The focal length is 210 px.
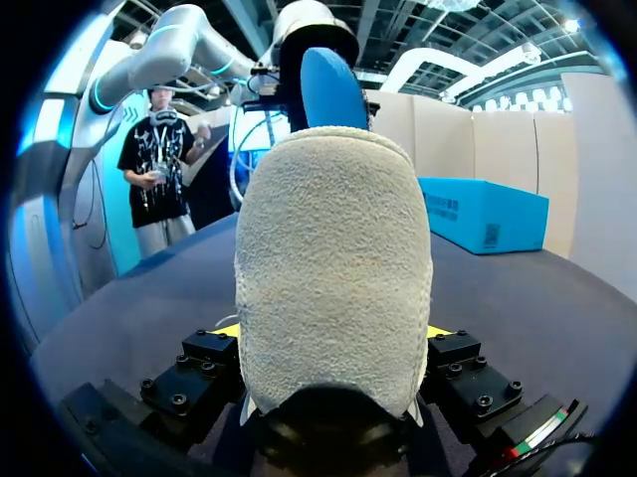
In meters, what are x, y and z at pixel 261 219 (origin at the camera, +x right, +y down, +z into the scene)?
(-0.022, -0.008, 0.062)

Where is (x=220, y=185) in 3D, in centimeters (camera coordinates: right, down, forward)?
(-106.4, -56.3, 173.2)

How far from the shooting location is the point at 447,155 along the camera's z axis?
1.809 m

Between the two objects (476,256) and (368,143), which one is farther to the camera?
(476,256)

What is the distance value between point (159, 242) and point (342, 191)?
1.217 meters

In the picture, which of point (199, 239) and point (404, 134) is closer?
point (199, 239)

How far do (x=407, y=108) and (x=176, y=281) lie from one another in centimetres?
224.1

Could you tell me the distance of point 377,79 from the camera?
366.8cm

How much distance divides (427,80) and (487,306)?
18.841 ft

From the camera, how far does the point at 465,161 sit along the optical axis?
182.8cm

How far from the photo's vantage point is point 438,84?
360.2cm

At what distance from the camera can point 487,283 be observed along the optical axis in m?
0.227

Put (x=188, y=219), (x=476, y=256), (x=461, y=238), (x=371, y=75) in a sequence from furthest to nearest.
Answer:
(x=371, y=75) > (x=188, y=219) > (x=461, y=238) > (x=476, y=256)

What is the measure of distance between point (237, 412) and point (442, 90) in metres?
6.134

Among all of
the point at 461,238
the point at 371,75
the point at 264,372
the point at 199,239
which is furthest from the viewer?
the point at 371,75

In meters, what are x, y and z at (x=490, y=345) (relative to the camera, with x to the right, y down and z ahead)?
(0.133, 0.085, 0.125)

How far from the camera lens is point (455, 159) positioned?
1.821m

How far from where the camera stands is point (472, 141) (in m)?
1.759

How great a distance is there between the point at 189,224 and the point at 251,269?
130.4cm

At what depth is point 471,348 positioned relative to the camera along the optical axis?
6.7cm

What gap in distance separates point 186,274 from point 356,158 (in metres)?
0.296

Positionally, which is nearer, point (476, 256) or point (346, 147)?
point (346, 147)

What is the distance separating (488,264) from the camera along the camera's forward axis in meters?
0.287
